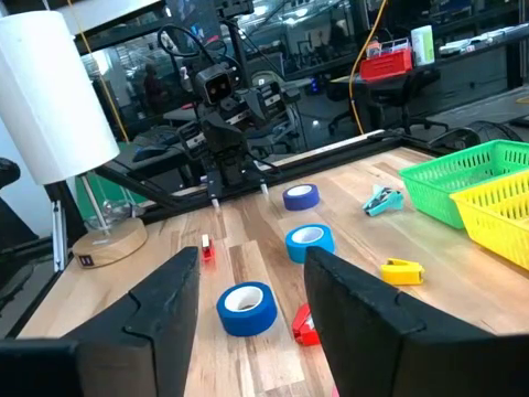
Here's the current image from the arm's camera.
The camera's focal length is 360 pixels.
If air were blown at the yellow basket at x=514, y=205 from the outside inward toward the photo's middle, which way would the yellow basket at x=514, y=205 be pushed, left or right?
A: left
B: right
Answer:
A
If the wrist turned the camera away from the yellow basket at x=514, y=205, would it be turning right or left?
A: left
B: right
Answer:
A
